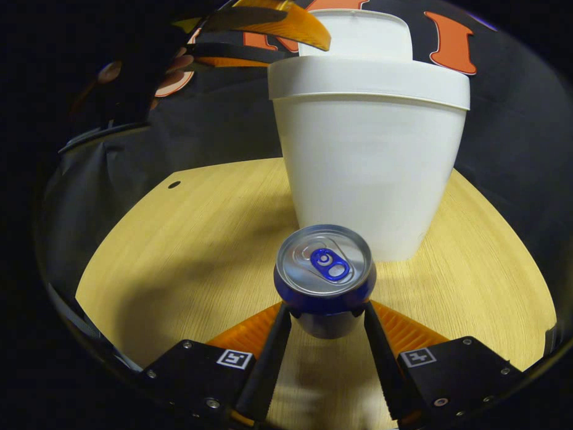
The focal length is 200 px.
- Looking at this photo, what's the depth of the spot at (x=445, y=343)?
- ~0.048 m
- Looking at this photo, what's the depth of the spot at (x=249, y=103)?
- ~0.478 m
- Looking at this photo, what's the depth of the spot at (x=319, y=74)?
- ~0.108 m
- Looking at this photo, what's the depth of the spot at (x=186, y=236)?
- ~0.377 m
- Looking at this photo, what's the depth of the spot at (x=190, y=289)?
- ~0.263 m
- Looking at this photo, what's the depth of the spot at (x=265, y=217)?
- ~0.367 m
